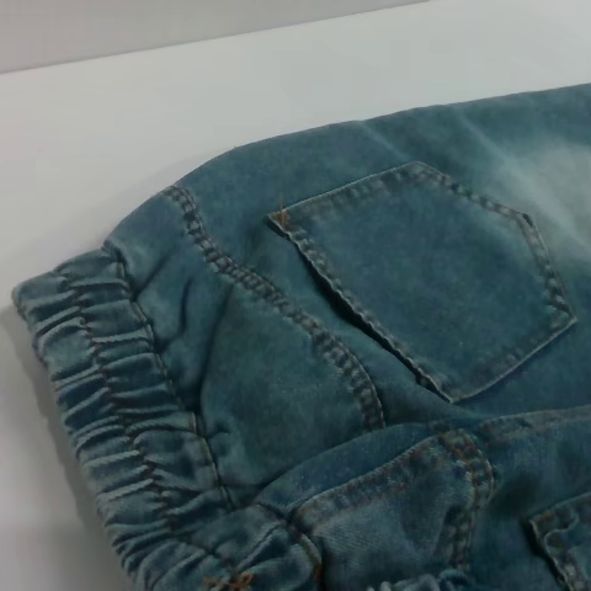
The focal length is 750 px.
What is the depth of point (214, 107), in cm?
44.2
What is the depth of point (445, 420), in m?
0.32
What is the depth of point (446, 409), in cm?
32.8
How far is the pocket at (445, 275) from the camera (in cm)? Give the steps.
Physical span ≈ 13.3 cm
Endpoints: (367, 177), (517, 365)
Span in the image = sqrt((517 - 367)^2 + (365 - 177)^2) = 241 px
Distance = focal length * physical span / span in the image = 750 * 13.3 / 241 = 41.4 cm
